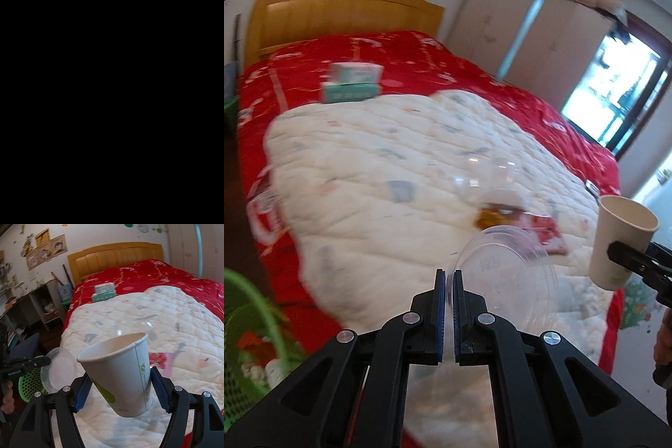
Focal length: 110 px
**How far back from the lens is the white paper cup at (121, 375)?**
7.6 centimeters

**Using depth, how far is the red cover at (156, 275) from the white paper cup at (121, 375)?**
145.7 centimeters

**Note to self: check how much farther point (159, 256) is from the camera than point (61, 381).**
131.2 centimeters

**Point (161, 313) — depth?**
40.5 centimeters

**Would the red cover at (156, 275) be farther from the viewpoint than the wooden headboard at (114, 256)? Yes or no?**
No

